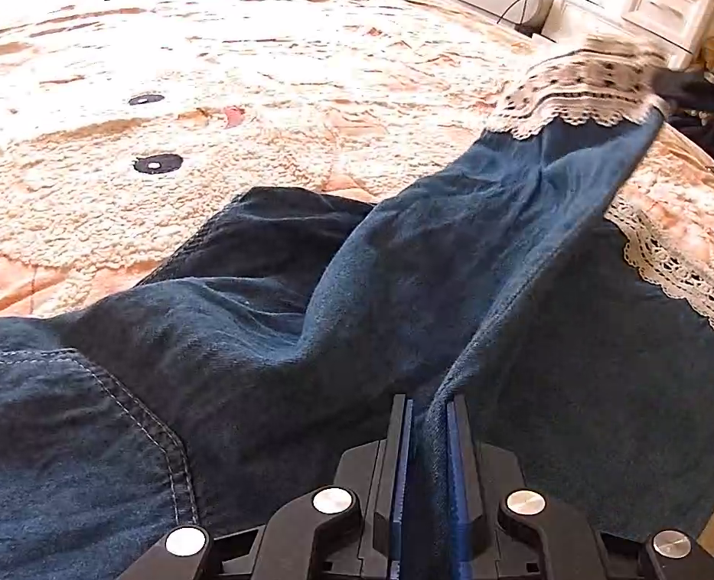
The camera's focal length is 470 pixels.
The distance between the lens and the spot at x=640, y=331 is twenty-one centimetres.
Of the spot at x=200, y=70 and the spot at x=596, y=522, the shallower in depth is the spot at x=596, y=522.
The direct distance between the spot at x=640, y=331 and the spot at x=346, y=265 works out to fifteen centimetres.
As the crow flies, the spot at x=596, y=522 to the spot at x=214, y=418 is thirteen centimetres.
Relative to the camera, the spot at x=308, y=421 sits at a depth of thirteen centimetres.
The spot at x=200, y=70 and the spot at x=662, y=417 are forty-three centimetres apart.
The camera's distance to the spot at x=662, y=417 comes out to seventeen centimetres.
